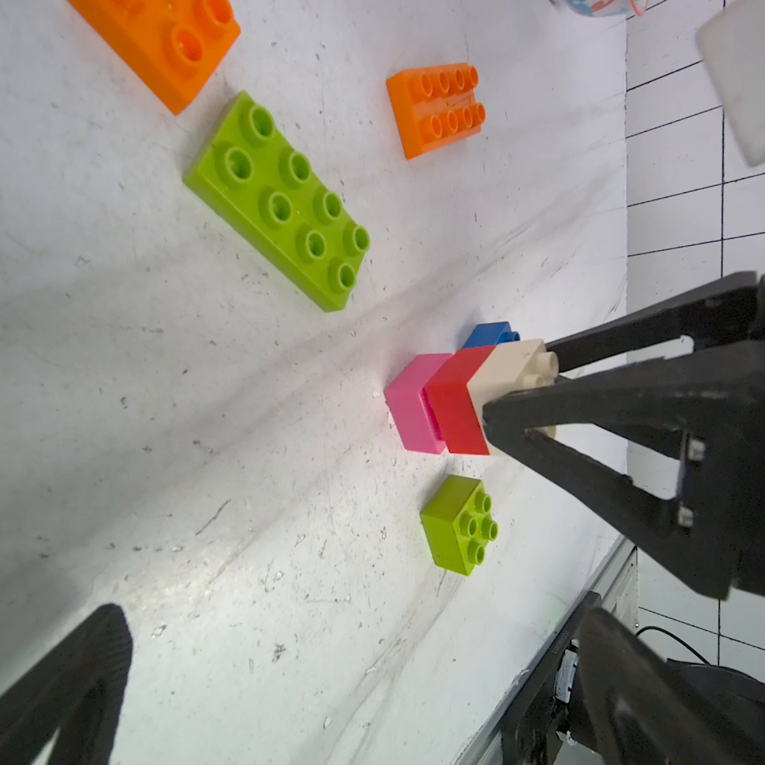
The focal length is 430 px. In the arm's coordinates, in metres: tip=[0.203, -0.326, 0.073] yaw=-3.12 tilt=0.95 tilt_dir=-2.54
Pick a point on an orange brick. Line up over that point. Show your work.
Orange brick: pixel (172, 38)
Where the gripper would land: (220, 559)
Error right in the picture ≈ -0.021 m
Error up in the picture ≈ 0.130 m
Picture right, in the arm's axes = (cos(yaw), sin(yaw)) = (cos(-3.12), sin(-3.12)) = (-1.000, -0.022)
Picture up, in the arm's axes = (-sin(yaw), cos(yaw)) = (0.022, -1.000)
Move = error right * picture right + error up * picture up = -0.021 * (-1.000, -0.022) + 0.130 * (0.022, -1.000) = (0.024, -0.130) m
Target = tip + move = (0.203, -0.326) + (0.024, -0.130) = (0.227, -0.456) m
Distance to move = sqrt(0.024^2 + (-0.130)^2) = 0.132 m
Lined up before the move (within 0.02 m)? 0.132 >= 0.02, so no
